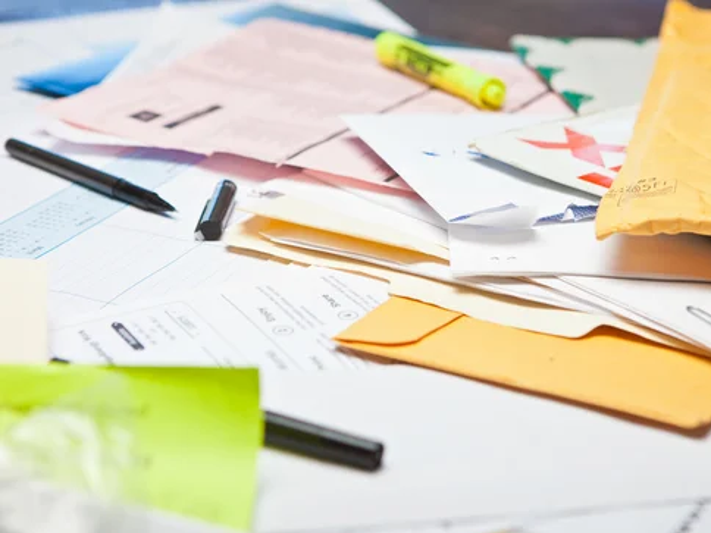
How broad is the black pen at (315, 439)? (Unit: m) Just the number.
0.012
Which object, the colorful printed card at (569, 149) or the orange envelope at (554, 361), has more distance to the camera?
colorful printed card
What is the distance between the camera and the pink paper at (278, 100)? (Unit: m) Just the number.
0.798
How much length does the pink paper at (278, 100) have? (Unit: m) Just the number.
0.282
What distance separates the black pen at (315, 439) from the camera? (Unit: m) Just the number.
0.518
